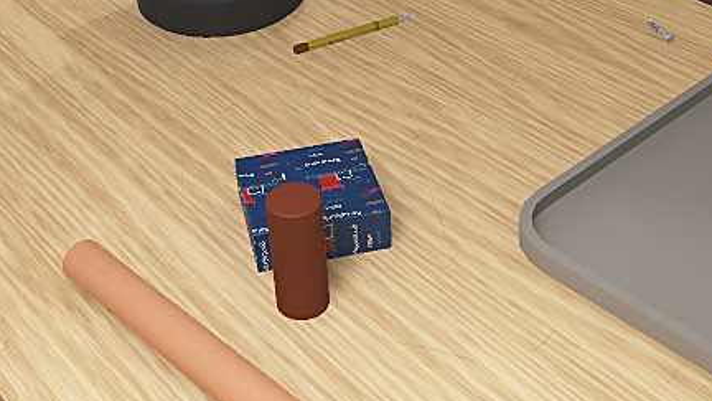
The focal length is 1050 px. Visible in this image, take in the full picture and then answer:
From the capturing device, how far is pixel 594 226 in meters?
0.612

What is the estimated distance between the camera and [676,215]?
61.8 centimetres

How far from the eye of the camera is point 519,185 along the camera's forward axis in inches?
25.62

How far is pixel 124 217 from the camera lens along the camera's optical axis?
64.1 centimetres

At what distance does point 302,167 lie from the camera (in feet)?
2.052

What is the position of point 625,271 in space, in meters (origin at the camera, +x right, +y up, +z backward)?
(0.148, -0.039, -0.581)

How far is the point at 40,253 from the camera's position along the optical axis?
0.616m

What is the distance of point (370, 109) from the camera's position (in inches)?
28.53

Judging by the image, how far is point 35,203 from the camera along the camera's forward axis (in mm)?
654

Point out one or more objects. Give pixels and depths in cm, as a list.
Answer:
- box (340, 187): 60.9 cm
- pen (350, 33): 79.9 cm
- cylinder (299, 250): 53.3 cm
